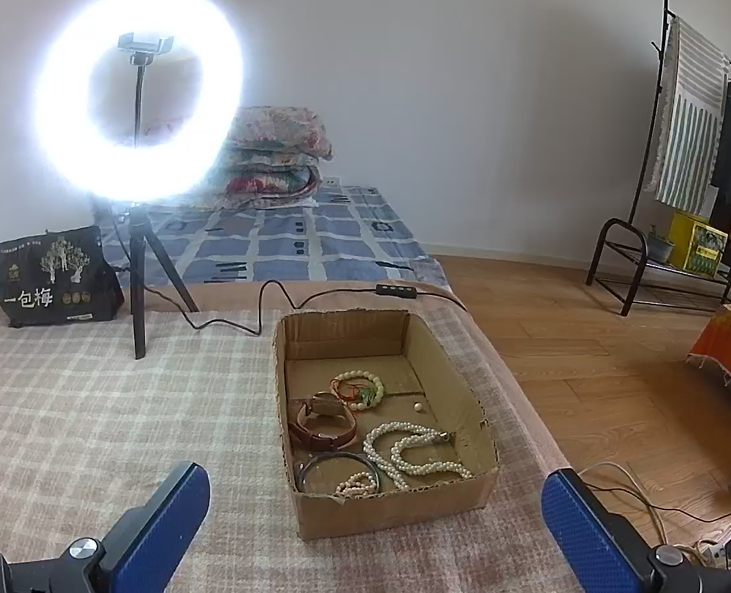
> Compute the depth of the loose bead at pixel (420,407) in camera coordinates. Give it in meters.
The depth is 0.418 m.
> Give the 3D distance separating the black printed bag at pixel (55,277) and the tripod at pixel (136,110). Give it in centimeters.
They're about 30.0 cm apart.
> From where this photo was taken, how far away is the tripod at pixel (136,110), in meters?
I'd estimate 0.400 m.
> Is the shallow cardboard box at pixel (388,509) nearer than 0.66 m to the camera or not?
yes
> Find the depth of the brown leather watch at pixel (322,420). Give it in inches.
Maybe 15.4 in.
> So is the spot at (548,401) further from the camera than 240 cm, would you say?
no
